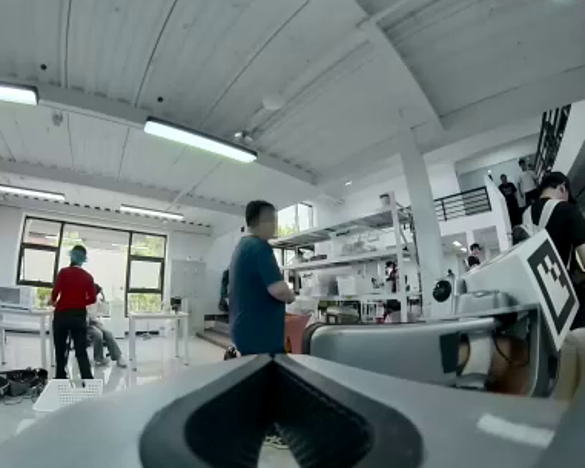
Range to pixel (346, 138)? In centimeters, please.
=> 276.5 cm
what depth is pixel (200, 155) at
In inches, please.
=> 114.1 in
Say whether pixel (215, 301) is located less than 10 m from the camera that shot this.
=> yes
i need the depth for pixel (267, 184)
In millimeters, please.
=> 3922 mm
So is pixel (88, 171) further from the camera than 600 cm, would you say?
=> no
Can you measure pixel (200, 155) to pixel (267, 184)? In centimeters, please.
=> 133.1 cm
